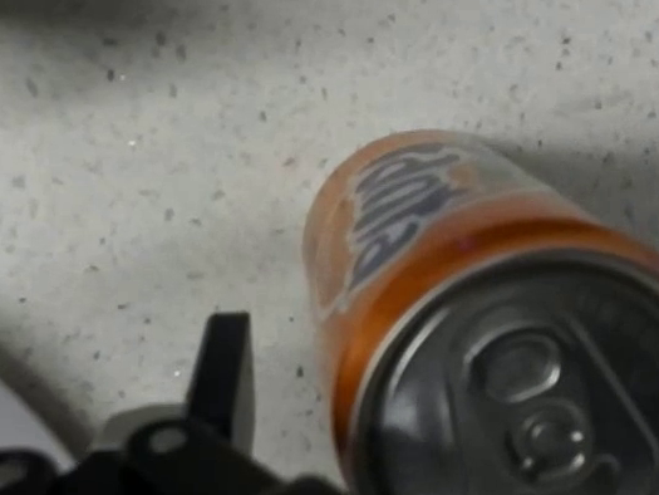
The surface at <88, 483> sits 111 mm from the camera.
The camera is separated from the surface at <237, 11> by 206 mm.
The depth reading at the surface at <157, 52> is 207 mm.
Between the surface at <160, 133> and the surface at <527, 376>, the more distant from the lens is the surface at <160, 133>.
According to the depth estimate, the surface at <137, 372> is 226 mm from the camera.
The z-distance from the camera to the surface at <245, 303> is 223 mm.
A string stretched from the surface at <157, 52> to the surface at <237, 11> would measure 20 mm.
